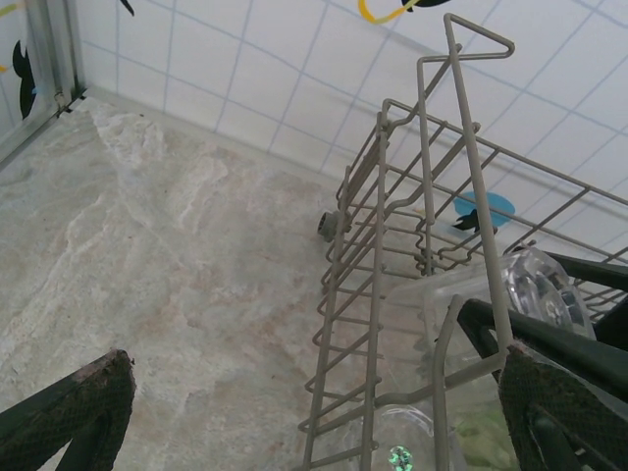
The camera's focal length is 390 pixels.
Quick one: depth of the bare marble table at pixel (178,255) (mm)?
Maybe 368 mm.

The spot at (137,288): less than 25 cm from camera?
No

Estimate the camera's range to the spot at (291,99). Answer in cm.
I'd say 46.0 cm.

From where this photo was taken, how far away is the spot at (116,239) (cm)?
That's 35.6 cm.

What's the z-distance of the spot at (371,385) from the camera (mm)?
It's 181 mm away.

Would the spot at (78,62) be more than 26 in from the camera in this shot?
No

